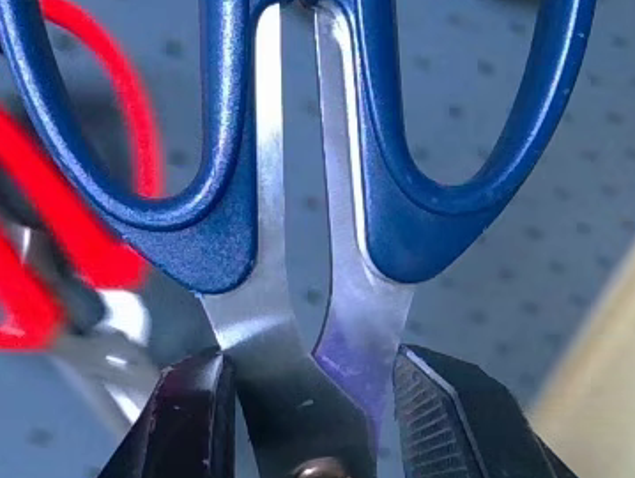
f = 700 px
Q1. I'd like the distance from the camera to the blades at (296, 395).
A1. Roughly 9.4cm from the viewpoint.

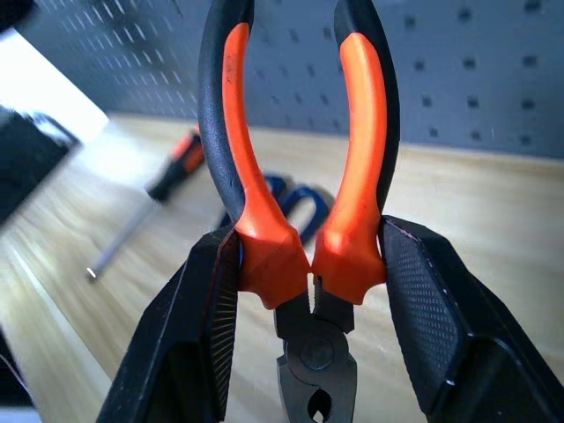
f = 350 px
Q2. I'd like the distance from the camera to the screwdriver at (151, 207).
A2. Roughly 34.6cm from the viewpoint.

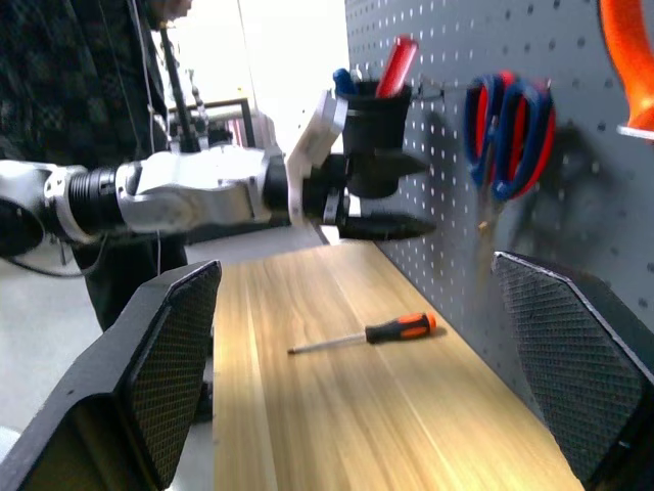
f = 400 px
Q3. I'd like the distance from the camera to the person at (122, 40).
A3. Roughly 79.1cm from the viewpoint.

